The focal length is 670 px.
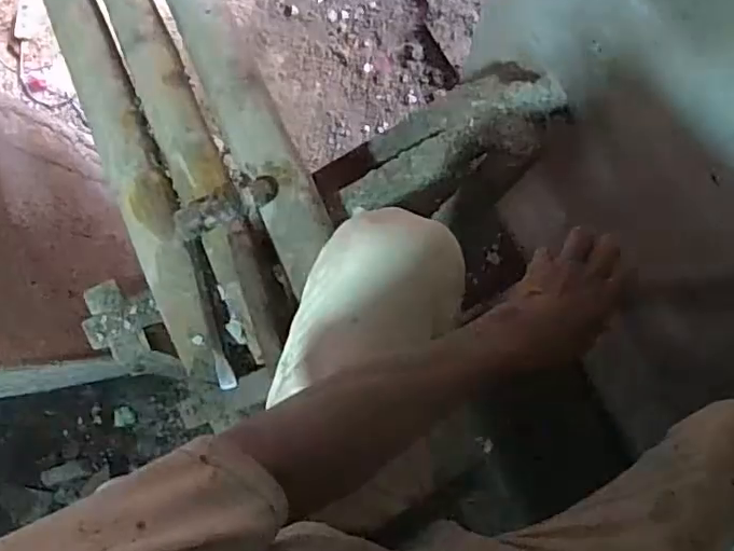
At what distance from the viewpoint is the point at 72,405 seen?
2.245 m

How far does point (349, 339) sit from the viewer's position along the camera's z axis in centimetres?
52.1

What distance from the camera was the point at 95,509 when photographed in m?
0.258

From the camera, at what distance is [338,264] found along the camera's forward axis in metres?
0.534

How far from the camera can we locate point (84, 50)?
2.926 feet

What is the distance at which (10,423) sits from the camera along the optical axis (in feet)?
7.431

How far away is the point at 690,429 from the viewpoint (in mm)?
566
